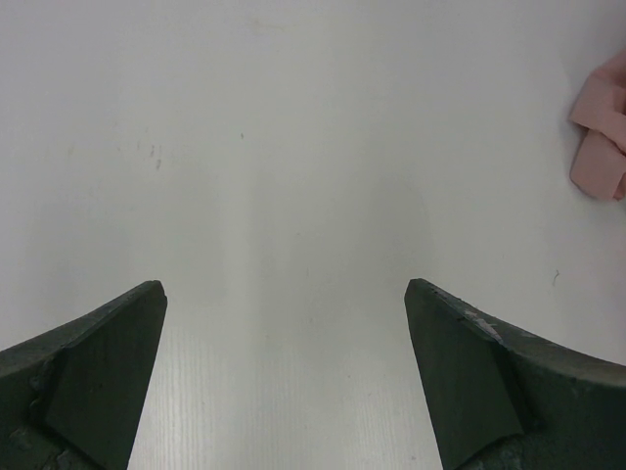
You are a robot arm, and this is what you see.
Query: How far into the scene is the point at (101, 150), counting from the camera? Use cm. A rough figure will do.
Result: 41 cm
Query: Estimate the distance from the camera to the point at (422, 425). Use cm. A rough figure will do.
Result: 39 cm
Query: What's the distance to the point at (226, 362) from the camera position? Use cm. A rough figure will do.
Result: 38 cm
